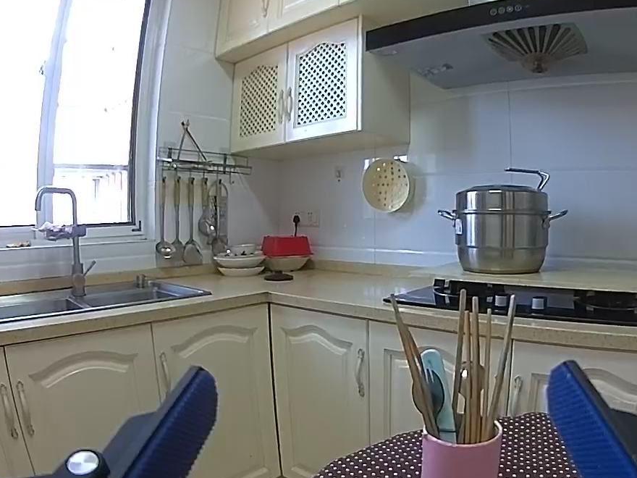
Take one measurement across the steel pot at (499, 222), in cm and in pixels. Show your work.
Actual size ≈ 27.5 cm
Edges: (457, 251), (547, 207)
Size in pixels = √((547 − 457)² + (251 − 207)²) = 100 px
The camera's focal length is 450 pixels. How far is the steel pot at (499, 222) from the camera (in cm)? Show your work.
Depth = focal length × actual size / size in pixels = 450 × 27.5 / 100 = 123.8 cm
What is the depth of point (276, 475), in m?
1.387
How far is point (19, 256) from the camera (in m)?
1.123
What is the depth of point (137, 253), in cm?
152.3
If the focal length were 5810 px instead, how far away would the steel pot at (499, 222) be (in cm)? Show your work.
Depth = focal length × actual size / size in pixels = 5810 × 27.5 / 100 = 1597.8 cm
